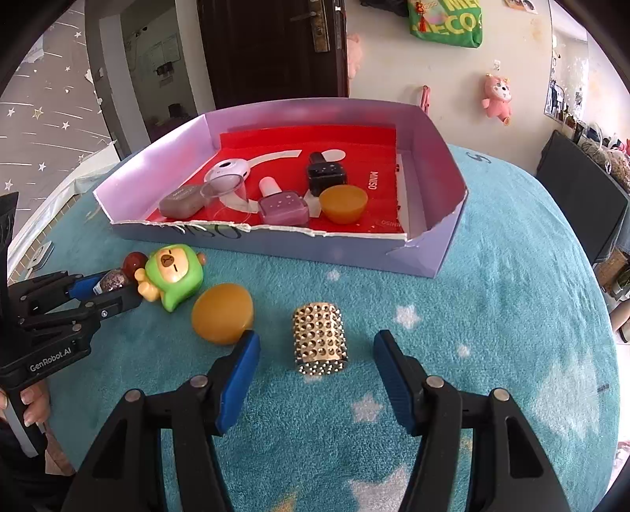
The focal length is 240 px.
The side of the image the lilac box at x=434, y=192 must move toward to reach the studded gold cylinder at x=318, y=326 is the left.
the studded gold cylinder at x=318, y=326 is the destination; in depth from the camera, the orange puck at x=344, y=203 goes closer
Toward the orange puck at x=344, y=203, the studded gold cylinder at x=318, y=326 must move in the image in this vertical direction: up.
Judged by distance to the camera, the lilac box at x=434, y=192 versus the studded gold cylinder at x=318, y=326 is farther.
